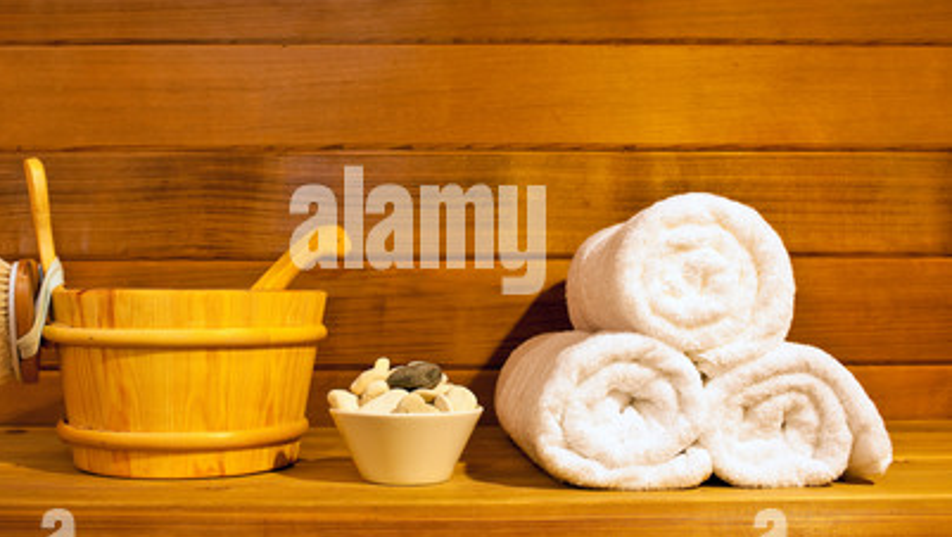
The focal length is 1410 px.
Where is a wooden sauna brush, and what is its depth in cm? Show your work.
Pixel: (13, 319)
Endpoints: (13, 264), (13, 381)
Apparent size = 381 - 264 = 117 px
Real size ≈ 11.0 cm
Distance = focal length × real size / apparent size = 1410 × 11.0 / 117 = 132.6 cm
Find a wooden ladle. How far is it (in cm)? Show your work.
Pixel: (305, 255)
Endpoints: (252, 288), (345, 231)
Apparent size = √((345 - 252)² + (288 - 231)²) = 109 px
Real size ≈ 10.7 cm
Distance = focal length × real size / apparent size = 1410 × 10.7 / 109 = 138.4 cm
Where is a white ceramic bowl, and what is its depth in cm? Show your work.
Pixel: (407, 443)
Endpoints: (345, 440), (464, 443)
Apparent size = √((464 - 345)² + (443 - 440)²) = 119 px
Real size ≈ 10.5 cm
Distance = focal length × real size / apparent size = 1410 × 10.5 / 119 = 124.4 cm
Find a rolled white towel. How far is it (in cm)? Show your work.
Pixel: (687, 279)
Endpoints: (570, 269), (794, 291)
Apparent size = √((794 - 570)² + (291 - 269)²) = 225 px
Real size ≈ 20.0 cm
Distance = focal length × real size / apparent size = 1410 × 20.0 / 225 = 125.3 cm
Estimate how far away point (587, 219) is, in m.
1.620
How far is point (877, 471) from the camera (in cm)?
124.5
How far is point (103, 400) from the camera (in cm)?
126.4
